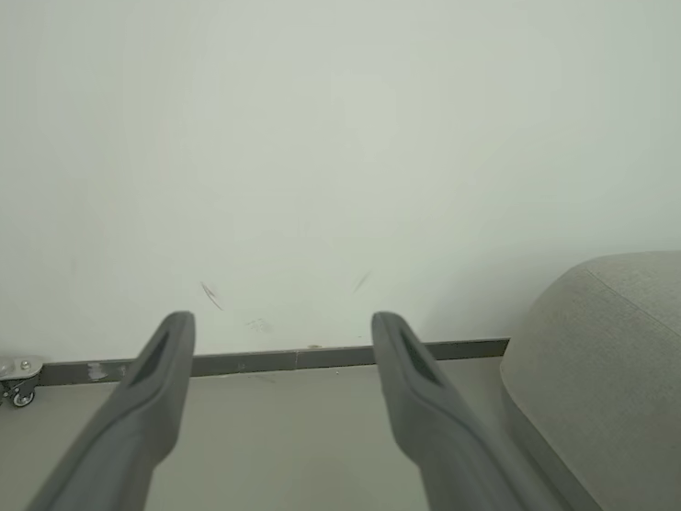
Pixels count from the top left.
> does the spot at pixel <372, 84> exceed 30 centimeters in distance from the camera
(yes/no)
Yes.
> Estimate the distance between the camera and the spot at pixel <655, 285>. Use centimetres.
59.2
> 100 centimeters: is the spot at pixel <369, 165> farther than that from the camera? (yes/no)
No.
> What is the depth value of the spot at pixel <506, 95>? Use centimetres.
73.4
> Give me the range from the camera to the spot at pixel <212, 326>. Use centimetres.
79.1
> What is the distance between the camera and the spot at pixel <22, 398>? Use centimetres.
68.0
> Measure how far the spot at pixel <22, 398> and the spot at pixel <372, 84> are from each other. Use centimetres.
76.2
> Is the spot at pixel <403, 227> less than 100 centimeters from the camera? (yes/no)
Yes.
